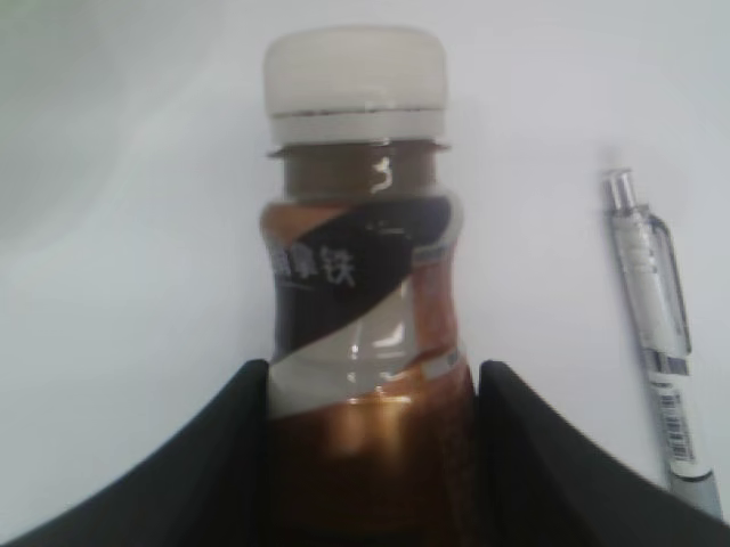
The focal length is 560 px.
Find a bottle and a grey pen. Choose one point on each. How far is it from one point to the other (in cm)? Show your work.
Bottle: pixel (371, 388), depth ≈ 9.4 cm
Grey pen: pixel (642, 236), depth ≈ 16.4 cm
Offset across the image ≈ 8.4 cm
Depth offset = 16.4 - 9.4 = 7.0 cm
Total distance = √(offset across the image² + depth offset²) = √(8.4² + 7.0²) = 10.9 cm
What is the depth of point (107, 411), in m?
0.18
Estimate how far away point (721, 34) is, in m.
0.17
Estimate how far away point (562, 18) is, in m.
0.16
